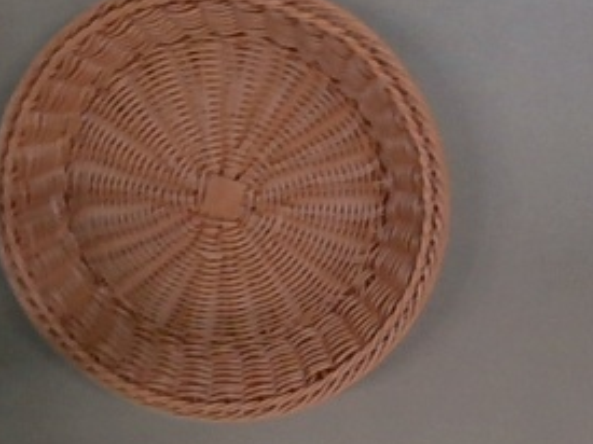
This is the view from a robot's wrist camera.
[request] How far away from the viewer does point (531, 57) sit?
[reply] 573 mm
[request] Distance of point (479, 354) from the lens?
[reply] 619 mm
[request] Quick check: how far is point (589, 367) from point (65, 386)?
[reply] 393 mm
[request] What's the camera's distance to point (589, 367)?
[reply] 620 mm
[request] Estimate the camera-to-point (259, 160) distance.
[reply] 580 mm
